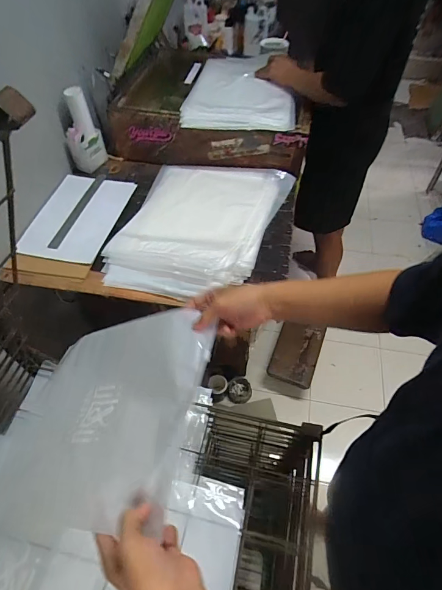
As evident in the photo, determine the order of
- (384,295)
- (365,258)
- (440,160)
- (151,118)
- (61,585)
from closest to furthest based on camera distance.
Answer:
(384,295) < (61,585) < (151,118) < (365,258) < (440,160)

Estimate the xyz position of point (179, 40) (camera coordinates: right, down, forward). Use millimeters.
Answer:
(-155, -948, 1311)

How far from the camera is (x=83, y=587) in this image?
1.818 ft

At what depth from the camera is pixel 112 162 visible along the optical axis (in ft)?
3.62

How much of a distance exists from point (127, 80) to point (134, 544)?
1.15m

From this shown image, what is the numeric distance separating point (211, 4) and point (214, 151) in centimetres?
79.4

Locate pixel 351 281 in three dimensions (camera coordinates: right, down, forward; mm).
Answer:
(181, -19, 489)

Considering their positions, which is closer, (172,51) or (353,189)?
(353,189)

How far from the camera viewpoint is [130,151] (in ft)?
3.55

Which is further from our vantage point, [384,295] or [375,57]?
[375,57]

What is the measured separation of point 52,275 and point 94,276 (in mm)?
99

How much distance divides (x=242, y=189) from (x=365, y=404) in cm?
97.6

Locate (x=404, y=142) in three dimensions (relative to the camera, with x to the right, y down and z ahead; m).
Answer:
(1.151, -0.955, 2.211)

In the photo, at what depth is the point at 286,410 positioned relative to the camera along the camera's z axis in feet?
4.49

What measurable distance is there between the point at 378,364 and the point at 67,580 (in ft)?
4.13

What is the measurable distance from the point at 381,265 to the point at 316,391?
72.6cm

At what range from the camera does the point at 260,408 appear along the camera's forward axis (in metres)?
1.36

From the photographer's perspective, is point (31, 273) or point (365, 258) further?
point (365, 258)

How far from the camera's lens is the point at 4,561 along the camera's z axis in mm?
576

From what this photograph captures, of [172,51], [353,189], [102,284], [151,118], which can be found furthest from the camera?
[172,51]

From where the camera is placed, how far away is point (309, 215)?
4.176 feet

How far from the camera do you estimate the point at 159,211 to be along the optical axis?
932 millimetres

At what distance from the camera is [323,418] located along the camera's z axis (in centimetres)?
134.0
